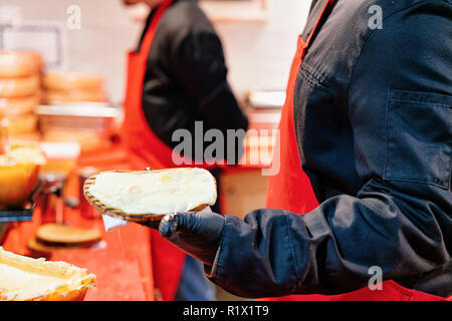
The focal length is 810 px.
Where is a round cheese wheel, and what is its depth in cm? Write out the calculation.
Location: (74, 95)
Edge pixels: (45, 96), (104, 95)
Size in the image = √((104 − 45)² + (96 − 95)²) = 59 px
True size ≈ 24.5 cm
Distance = focal length × true size ÷ size in the image = 810 × 24.5 ÷ 59 = 336.4 cm
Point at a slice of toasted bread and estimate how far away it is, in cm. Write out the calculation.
Location: (150, 193)
Edge pixels: (84, 195), (215, 190)
Size in the image = √((215 − 84)² + (195 − 190)²) = 131 px
True size ≈ 22.5 cm
Distance = focal length × true size ÷ size in the image = 810 × 22.5 ÷ 131 = 139.1 cm
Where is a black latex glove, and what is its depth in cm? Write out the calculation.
Location: (194, 233)
Edge pixels: (161, 222), (219, 241)
Size in the image = √((219 − 161)² + (241 − 222)²) = 61 px
True size ≈ 9.6 cm
Distance = focal length × true size ÷ size in the image = 810 × 9.6 ÷ 61 = 127.5 cm
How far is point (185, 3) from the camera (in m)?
2.64
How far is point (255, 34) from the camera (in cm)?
379.7
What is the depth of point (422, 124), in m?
1.31
